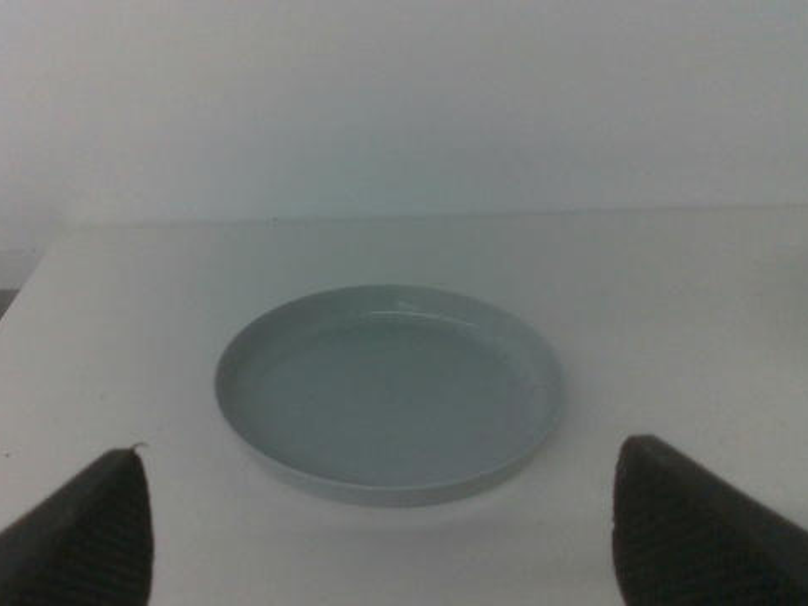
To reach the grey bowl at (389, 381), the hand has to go right.
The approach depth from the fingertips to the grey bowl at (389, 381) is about eleven inches.
